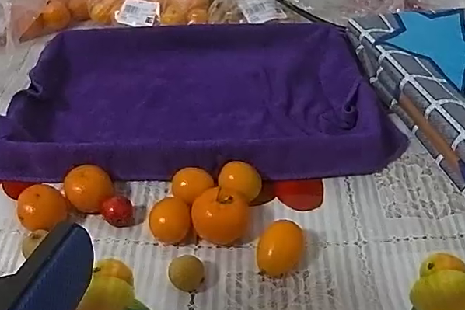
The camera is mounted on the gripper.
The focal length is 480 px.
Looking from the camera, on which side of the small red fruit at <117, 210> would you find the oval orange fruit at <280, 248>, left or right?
Right
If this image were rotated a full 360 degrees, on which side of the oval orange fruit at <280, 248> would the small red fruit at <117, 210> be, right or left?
Left
